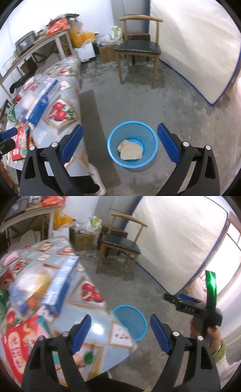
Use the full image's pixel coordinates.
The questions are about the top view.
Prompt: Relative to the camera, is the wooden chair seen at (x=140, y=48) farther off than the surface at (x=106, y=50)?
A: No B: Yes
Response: A

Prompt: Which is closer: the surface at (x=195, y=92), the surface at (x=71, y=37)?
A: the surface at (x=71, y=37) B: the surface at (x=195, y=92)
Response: B

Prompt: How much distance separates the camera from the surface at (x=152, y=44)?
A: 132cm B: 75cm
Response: B

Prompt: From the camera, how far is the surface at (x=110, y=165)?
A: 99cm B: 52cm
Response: B

